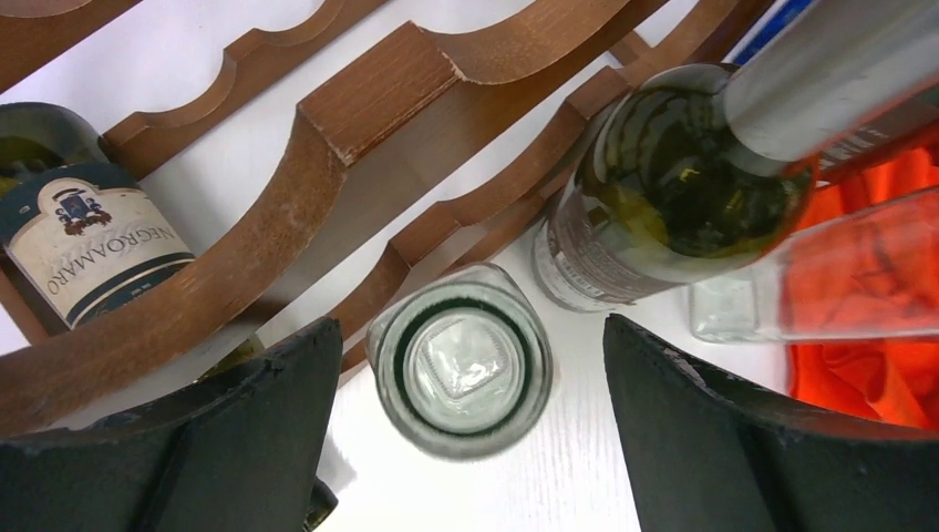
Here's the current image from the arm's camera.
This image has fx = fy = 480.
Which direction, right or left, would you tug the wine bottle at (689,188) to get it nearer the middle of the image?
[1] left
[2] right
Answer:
[1] left
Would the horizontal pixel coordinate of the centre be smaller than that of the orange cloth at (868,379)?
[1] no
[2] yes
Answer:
[2] yes
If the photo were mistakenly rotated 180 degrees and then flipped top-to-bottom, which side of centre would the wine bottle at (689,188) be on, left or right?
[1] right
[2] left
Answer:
[2] left
